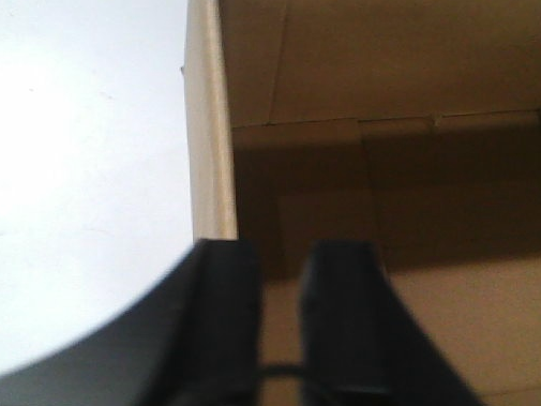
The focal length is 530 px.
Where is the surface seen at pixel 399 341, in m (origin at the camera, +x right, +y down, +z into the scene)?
(0.019, 0.021, 0.081)

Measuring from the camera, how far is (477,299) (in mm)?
432

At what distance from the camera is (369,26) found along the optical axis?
0.352 metres

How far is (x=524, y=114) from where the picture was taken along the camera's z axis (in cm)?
49.7

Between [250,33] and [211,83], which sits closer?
[211,83]

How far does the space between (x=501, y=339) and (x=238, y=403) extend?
1.347 ft

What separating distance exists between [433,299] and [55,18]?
44.8 centimetres

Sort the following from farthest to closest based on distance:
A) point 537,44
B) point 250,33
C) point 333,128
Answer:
point 333,128 → point 537,44 → point 250,33

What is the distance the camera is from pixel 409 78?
420 millimetres

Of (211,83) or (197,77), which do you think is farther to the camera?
(197,77)

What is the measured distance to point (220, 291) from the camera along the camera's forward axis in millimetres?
96

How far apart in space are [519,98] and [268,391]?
0.346m

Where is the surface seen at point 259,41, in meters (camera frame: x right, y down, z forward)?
(-0.007, -0.109, 0.350)

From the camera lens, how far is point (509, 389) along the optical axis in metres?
0.412

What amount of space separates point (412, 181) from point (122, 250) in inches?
10.01

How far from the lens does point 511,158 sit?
48.0 cm

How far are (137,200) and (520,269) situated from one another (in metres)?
0.328

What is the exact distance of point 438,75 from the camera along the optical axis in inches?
16.55

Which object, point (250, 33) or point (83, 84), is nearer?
point (250, 33)

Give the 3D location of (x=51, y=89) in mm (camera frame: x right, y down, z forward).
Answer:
(-209, -109, 502)

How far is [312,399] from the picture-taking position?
0.096 metres

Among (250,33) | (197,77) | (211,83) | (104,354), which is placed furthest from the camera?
(250,33)
